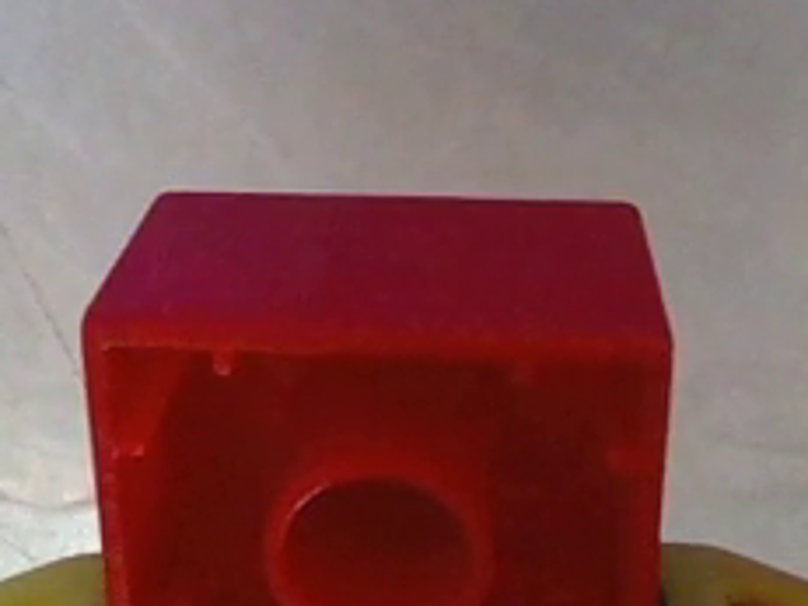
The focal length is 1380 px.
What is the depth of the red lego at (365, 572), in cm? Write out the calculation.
Real span: about 3.1 cm
Endpoints: (110, 572), (655, 572)
Span in pixels = 655 - 110 = 545 px
Distance = focal length * real span / span in pixels = 1380 * 3.1 / 545 = 7.8 cm
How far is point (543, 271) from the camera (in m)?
0.082
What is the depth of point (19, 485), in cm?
19.3
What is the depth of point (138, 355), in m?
0.077
